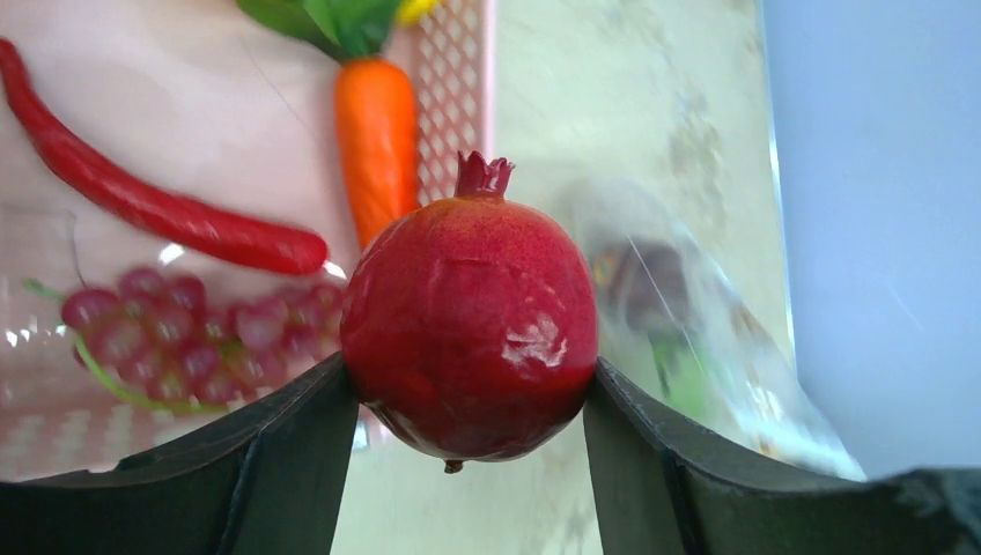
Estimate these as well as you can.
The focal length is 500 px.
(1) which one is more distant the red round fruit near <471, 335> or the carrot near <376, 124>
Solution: the carrot
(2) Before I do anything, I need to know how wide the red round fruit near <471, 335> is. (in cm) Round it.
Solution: 7 centimetres
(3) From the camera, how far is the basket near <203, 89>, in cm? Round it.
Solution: 25 centimetres
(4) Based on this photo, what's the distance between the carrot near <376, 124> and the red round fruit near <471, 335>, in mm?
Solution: 187 millimetres
